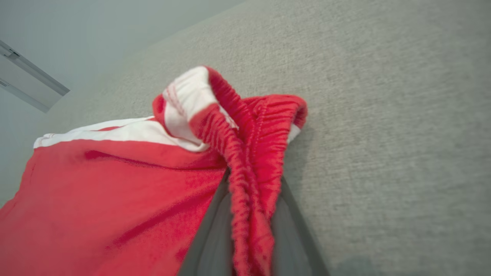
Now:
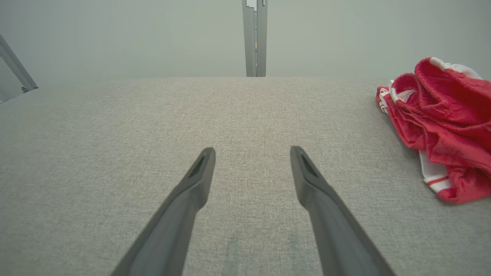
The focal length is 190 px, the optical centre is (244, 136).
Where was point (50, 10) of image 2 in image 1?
[44, 10]
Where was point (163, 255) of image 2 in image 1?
on the gripper
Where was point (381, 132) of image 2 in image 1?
out of view
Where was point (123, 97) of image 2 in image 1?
[125, 75]
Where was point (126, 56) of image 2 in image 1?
[132, 30]
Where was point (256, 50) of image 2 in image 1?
out of view
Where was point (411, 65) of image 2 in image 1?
out of view
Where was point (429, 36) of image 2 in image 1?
out of view
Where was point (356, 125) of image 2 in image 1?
out of view
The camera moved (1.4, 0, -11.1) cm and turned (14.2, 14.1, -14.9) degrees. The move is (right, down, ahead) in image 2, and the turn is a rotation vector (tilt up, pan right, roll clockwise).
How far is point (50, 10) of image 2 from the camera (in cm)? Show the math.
Match in image 1: (44, 10)
Lens distortion: too large to triangulate
Depth ≈ 62.0 cm
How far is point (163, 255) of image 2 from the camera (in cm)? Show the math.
Match in image 1: it moves with the camera, so can't triangulate
Depth ≈ 5.5 cm
